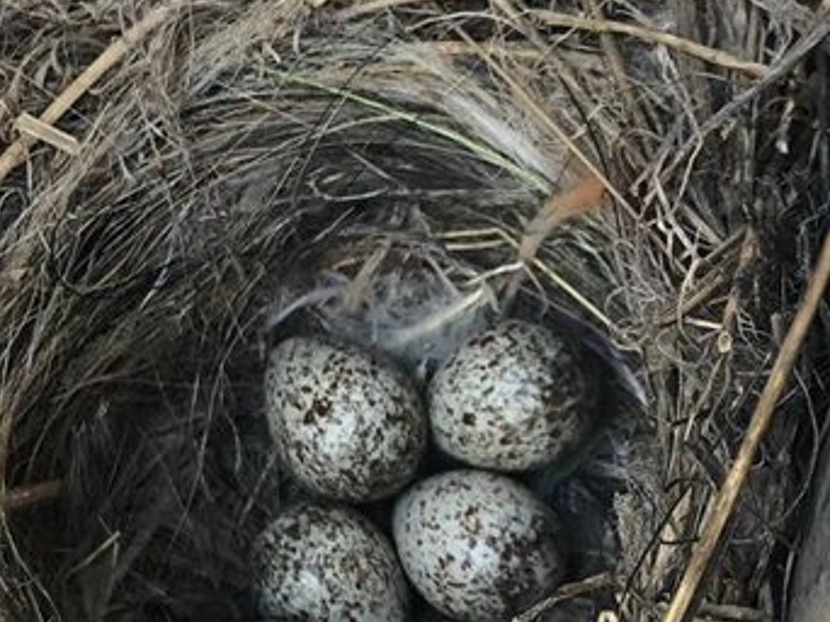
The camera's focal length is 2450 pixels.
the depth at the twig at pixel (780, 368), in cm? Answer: 23.8 centimetres
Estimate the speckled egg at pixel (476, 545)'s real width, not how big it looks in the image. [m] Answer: 0.018 metres
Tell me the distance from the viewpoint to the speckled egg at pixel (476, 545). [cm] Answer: 28.7 centimetres
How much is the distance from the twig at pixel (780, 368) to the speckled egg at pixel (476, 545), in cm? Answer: 6.0 centimetres
